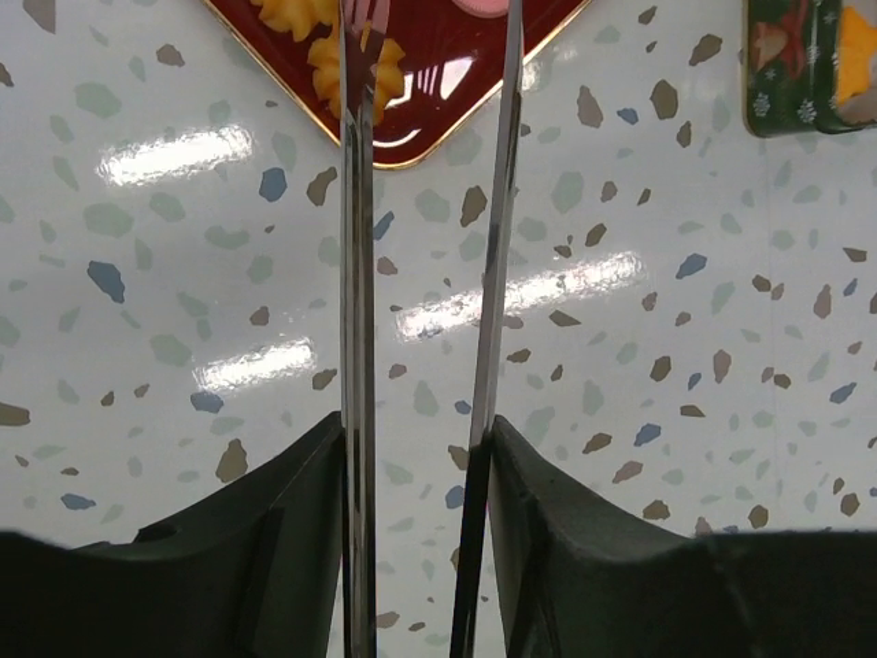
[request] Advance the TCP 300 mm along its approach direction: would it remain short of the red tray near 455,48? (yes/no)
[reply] no
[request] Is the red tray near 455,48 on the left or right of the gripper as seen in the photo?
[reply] right
